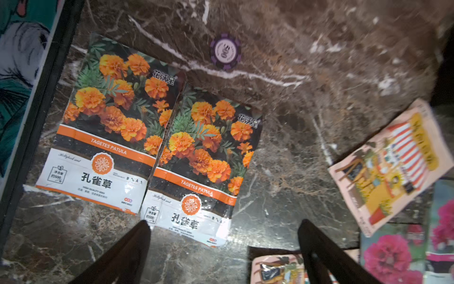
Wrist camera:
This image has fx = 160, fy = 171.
Question: In a per-half count of items, which half's total, right or left, does the magenta-flower seed packet at <393, 251> add to?
[A] left [B] right
Answer: [B] right

Question: From the camera's view, which of right or left makes the statement 'the magenta-flower seed packet at <393, 251> lies to the ___ of the purple poker chip at <226, 45>' true?
[A] right [B] left
Answer: [A] right

Question: If pixels are streamed from the bottom row upward, does the magenta-flower seed packet at <393, 251> arrive before the marigold packet at <210, 145>?
[A] no [B] yes
Answer: [B] yes

